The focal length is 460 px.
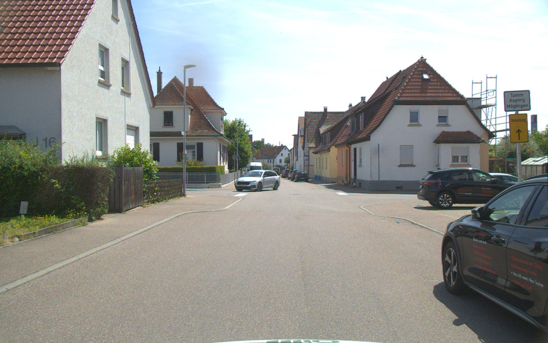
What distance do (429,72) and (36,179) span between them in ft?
97.3

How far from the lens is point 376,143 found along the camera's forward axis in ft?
110

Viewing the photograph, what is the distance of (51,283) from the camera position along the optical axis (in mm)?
6239

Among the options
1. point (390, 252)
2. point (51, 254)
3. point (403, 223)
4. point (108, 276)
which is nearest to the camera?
point (108, 276)

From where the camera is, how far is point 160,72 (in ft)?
152

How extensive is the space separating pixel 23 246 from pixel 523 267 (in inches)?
325

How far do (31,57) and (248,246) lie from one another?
9676 mm

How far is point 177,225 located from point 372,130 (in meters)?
23.1

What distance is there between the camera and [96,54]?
17.1 metres

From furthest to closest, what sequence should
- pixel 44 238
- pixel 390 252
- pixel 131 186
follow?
pixel 131 186
pixel 44 238
pixel 390 252

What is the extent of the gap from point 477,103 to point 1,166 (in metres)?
35.7

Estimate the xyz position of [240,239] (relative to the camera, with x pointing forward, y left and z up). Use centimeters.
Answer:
(1011, 84, -149)

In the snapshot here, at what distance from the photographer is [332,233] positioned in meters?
11.4

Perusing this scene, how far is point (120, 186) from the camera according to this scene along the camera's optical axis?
572 inches

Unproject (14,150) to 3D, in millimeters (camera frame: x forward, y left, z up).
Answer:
(12347, 7058, 465)

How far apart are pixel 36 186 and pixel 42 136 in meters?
3.06

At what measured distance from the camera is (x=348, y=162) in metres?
41.9

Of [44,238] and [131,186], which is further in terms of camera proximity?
[131,186]

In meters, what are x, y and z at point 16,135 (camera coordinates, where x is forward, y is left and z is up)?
(14.49, 8.25, 1.00)

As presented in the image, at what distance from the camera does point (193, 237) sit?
10404 mm

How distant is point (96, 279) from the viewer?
6.52 meters

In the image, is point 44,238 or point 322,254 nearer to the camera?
point 322,254

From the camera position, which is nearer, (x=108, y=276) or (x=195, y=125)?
(x=108, y=276)
